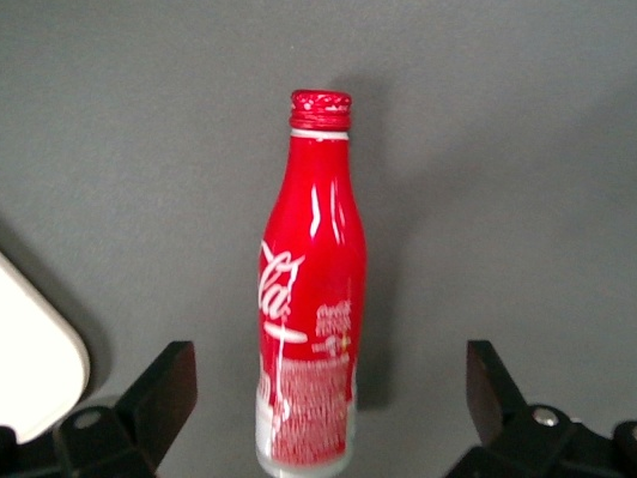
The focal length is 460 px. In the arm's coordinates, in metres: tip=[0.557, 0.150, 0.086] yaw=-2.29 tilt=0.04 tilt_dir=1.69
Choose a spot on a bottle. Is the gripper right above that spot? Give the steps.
Bottle: at (311, 304)
Where the gripper would land: (332, 314)
Offset right in the picture ≈ -0.007 m
Offset up in the picture ≈ 0.005 m
Picture right, in the arm's axes = (cos(yaw), sin(yaw)) = (cos(-2.29), sin(-2.29)) = (-0.659, -0.752)
Picture up, in the arm's axes = (-sin(yaw), cos(yaw)) = (0.752, -0.659)
Move = offset right × picture right + offset up × picture up = -0.007 × (-0.659, -0.752) + 0.005 × (0.752, -0.659) = (0.008, 0.002) m
New position = tip + move = (0.557, 0.150) + (0.008, 0.002) = (0.565, 0.152) m
Distance to move = √(0.008² + 0.002²) = 0.008 m
Lined up (within 0.02 m)? 0.008 < 0.02, so yes
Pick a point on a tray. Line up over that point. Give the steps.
Tray: at (16, 349)
Where the gripper would land: (332, 314)
Offset right in the picture ≈ -0.182 m
Offset up in the picture ≈ -0.045 m
Picture right, in the arm's axes = (cos(yaw), sin(yaw)) = (cos(-2.29), sin(-2.29)) = (-0.659, -0.752)
Picture up, in the arm's axes = (-sin(yaw), cos(yaw)) = (0.752, -0.659)
Move = offset right × picture right + offset up × picture up = -0.182 × (-0.659, -0.752) + (-0.045) × (0.752, -0.659) = (0.086, 0.167) m
New position = tip + move = (0.557, 0.150) + (0.086, 0.167) = (0.643, 0.317) m
Distance to move = √(0.086² + 0.167²) = 0.188 m
Lined up to begin with (within 0.02 m)? 0.188 ≥ 0.02, so no
